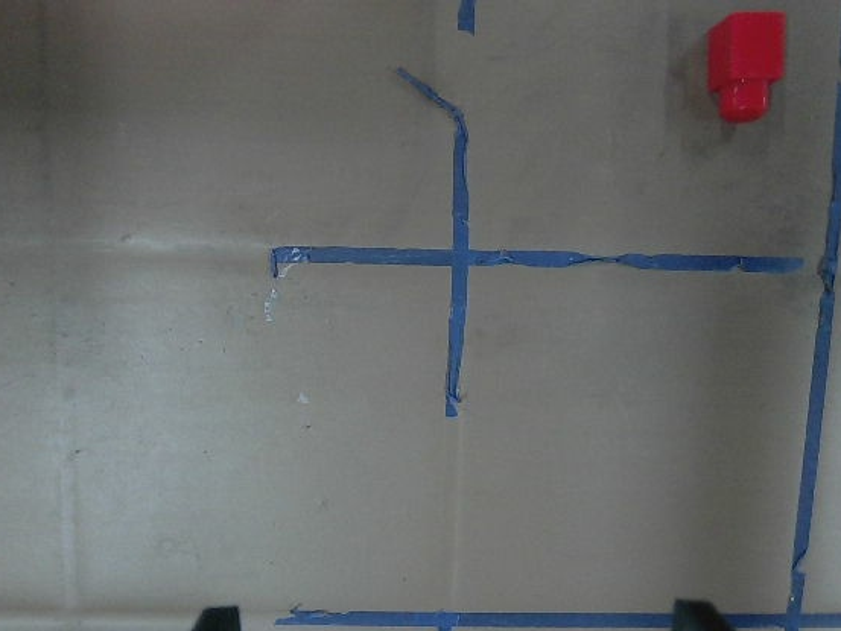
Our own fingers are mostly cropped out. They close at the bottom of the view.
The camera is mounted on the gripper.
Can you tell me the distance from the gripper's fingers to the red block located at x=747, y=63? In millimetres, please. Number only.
383
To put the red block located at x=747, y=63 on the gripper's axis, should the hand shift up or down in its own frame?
up
